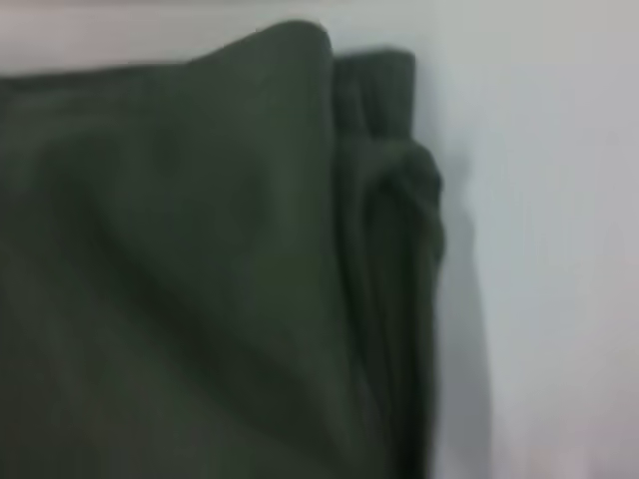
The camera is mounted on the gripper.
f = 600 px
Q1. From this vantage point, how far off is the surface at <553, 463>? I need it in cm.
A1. about 21.4 cm

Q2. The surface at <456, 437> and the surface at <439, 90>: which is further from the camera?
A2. the surface at <439, 90>

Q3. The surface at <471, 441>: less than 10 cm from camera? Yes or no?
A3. no

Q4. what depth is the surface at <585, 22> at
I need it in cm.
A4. about 26.7 cm

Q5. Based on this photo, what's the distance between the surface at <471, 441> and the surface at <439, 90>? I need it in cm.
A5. about 14.8 cm

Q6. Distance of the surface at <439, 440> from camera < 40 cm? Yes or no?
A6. yes

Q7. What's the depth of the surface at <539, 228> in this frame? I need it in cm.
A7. about 24.1 cm

